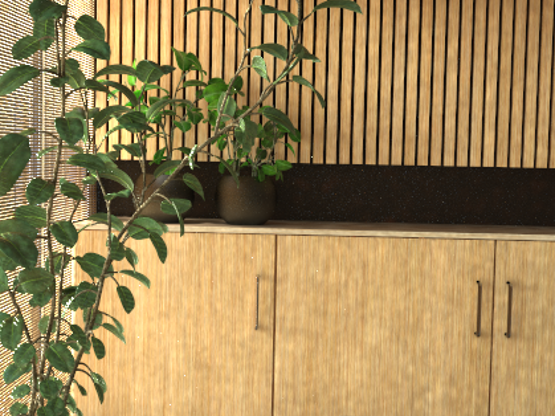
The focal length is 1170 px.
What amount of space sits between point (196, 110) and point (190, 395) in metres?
1.70

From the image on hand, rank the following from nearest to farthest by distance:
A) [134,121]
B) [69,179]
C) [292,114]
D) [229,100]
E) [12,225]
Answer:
1. [12,225]
2. [229,100]
3. [134,121]
4. [69,179]
5. [292,114]

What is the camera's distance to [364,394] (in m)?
6.74

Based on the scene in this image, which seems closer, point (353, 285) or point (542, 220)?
point (353, 285)

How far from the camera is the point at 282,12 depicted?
4.46 meters

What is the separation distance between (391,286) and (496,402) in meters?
0.89

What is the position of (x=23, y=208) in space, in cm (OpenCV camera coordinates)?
(-120, 0, 550)

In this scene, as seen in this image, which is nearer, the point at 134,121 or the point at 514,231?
the point at 134,121

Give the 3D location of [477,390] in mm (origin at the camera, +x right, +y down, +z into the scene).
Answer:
(1138, 1039, 6712)

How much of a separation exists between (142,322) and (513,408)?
218 centimetres

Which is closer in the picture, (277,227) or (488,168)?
(277,227)

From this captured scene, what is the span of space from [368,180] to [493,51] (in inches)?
43.3

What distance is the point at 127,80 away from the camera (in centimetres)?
710

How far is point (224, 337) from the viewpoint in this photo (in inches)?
266

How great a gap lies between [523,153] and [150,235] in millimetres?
3192

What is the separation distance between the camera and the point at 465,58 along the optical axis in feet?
23.7

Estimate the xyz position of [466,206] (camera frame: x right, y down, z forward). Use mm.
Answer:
(1192, -10, 7467)

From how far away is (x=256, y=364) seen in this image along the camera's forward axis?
22.1 feet

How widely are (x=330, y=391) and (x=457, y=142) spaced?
1.74 meters

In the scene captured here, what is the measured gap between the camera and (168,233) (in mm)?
6735

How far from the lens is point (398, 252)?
6691 mm

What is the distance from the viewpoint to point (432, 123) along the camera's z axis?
7249 millimetres

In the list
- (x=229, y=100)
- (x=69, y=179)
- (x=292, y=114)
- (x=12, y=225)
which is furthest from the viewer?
(x=292, y=114)
